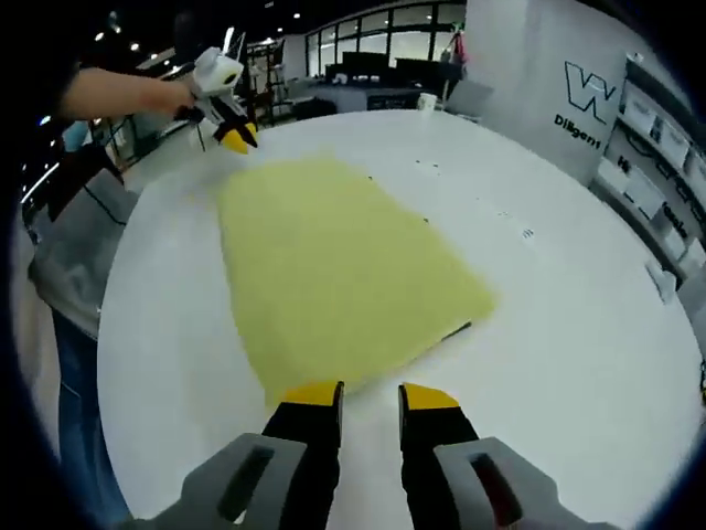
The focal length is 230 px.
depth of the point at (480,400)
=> 14.1 cm
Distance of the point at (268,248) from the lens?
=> 23.1 cm
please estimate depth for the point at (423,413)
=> 7.5 cm
